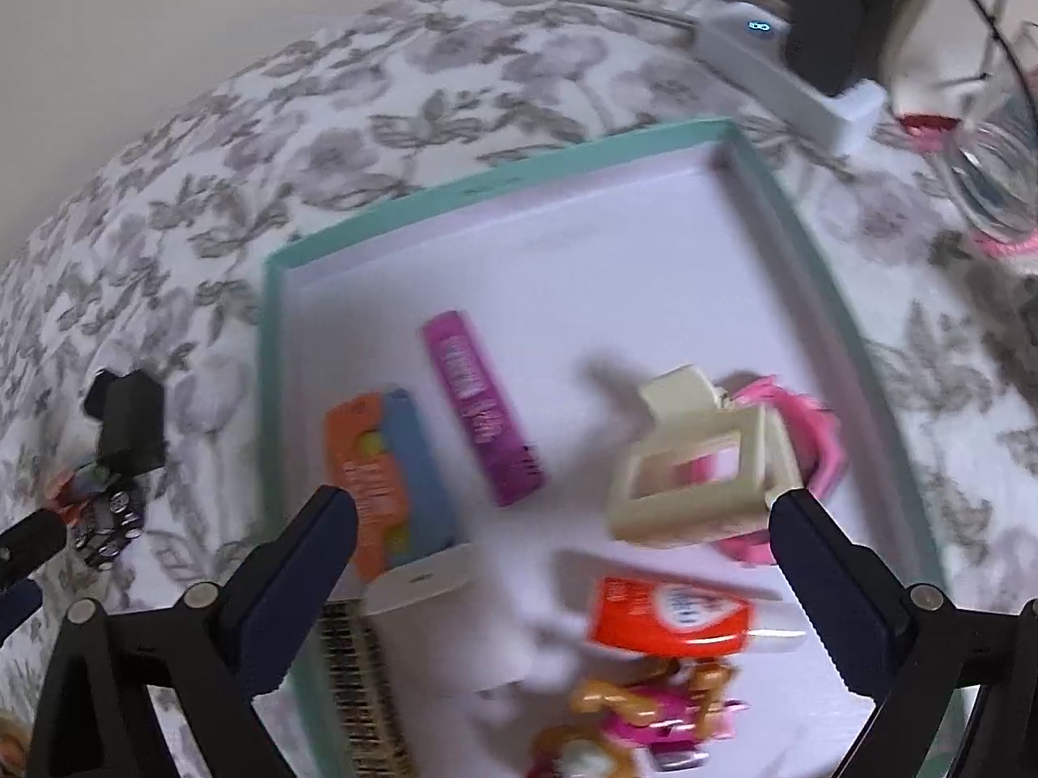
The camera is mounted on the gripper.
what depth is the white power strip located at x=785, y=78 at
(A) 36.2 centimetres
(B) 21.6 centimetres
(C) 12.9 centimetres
B
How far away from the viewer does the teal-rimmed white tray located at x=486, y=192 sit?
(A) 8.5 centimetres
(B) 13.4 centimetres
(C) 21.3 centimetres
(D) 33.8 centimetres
C
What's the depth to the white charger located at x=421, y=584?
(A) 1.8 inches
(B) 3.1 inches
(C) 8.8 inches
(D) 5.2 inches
D
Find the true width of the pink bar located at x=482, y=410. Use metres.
0.020 metres
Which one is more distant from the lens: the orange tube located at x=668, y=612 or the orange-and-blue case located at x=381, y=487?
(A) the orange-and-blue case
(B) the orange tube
A
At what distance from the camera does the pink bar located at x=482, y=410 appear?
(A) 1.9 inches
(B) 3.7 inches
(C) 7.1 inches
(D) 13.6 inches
C
